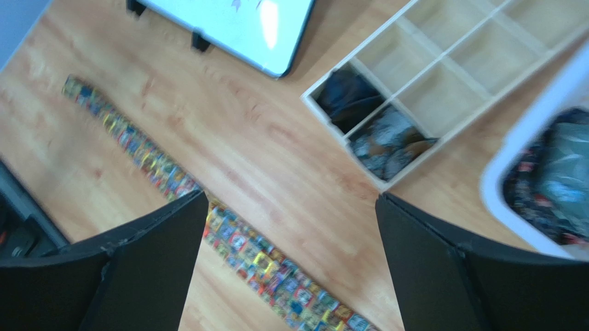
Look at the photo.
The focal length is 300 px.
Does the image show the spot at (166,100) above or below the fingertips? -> above
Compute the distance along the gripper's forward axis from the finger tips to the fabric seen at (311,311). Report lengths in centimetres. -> 1.7 centimetres
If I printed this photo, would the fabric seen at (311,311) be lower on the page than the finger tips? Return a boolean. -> true
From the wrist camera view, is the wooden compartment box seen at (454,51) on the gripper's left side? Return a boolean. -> false
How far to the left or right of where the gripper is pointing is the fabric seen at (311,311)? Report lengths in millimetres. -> right 28 millimetres
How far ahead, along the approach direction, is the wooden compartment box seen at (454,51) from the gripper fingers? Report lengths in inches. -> 11.1 inches
